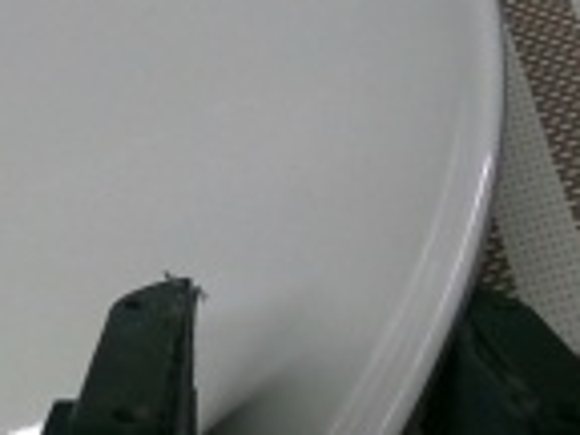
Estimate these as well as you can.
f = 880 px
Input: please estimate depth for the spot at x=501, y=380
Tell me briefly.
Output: About 3.1 inches from the camera.
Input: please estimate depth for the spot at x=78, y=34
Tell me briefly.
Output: About 7.0 inches from the camera.
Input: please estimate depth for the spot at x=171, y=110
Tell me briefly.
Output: About 6.2 inches from the camera.
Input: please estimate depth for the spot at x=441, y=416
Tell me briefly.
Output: About 3.5 inches from the camera.
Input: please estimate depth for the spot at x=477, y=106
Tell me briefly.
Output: About 3.7 inches from the camera.
